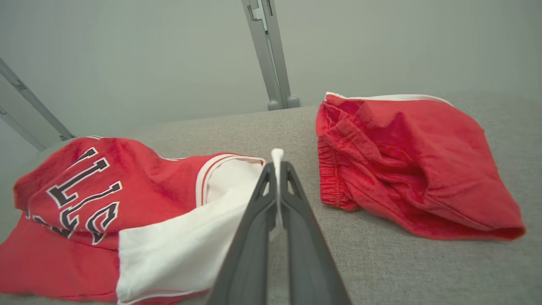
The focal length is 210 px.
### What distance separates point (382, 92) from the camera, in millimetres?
From the lens, point (382, 92) is about 558 mm away.

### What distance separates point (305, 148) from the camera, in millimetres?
From the lens, point (305, 148) is about 245 mm away.

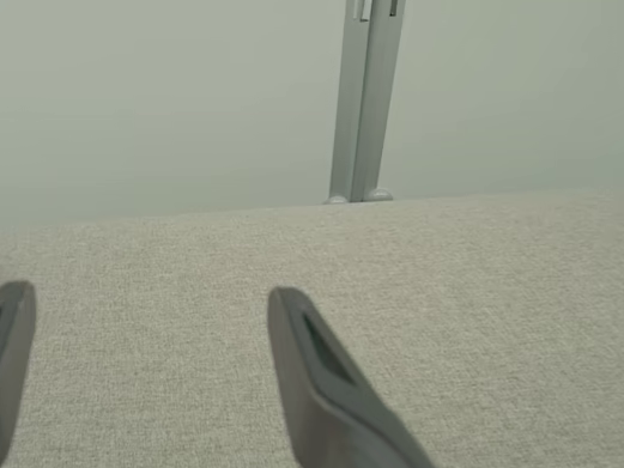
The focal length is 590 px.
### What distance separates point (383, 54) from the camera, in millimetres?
From the lens, point (383, 54) is about 736 mm away.

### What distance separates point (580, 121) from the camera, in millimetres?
From the lens, point (580, 121) is about 868 mm away.

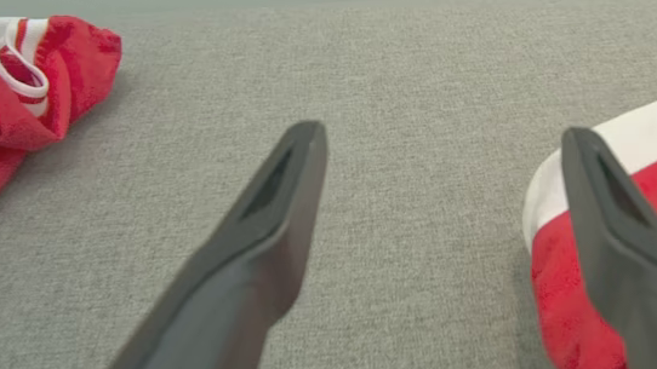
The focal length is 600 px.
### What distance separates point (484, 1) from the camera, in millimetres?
From the lens, point (484, 1) is about 365 mm away.

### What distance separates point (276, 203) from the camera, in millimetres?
From the lens, point (276, 203) is about 91 mm away.

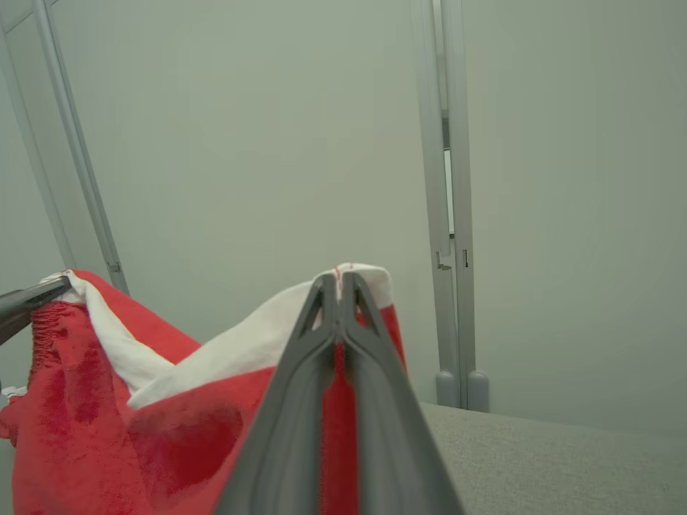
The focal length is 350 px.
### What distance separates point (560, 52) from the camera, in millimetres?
From the lens, point (560, 52) is about 372 mm away.

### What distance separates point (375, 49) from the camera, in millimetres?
From the lens, point (375, 49) is about 442 mm away.

